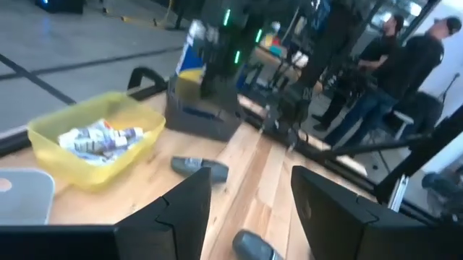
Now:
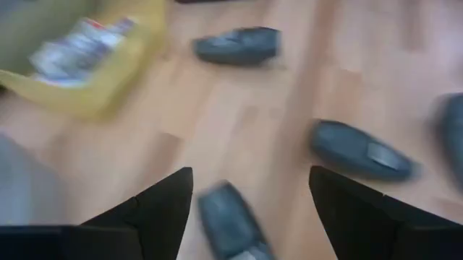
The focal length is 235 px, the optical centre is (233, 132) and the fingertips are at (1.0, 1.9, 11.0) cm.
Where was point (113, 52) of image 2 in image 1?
[119, 149]
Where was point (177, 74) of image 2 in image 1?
[154, 175]
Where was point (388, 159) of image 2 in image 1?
out of view
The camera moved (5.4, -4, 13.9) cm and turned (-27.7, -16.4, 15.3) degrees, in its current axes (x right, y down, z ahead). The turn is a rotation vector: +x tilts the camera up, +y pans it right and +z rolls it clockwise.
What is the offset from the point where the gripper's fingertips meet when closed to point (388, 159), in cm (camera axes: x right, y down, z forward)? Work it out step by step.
Same point in image 1: out of view, so can't triangulate
Depth ≈ 22.1 cm
Right of the camera ≈ 14.8 cm
Down from the camera ≈ 2.6 cm
Offset = (right, down, depth) - fingertips = (14.8, 2.6, 22.1) - (1.0, 1.9, 11.0) = (13.8, 0.7, 11.1) cm
If I closed now, would that point be between the fingertips? no
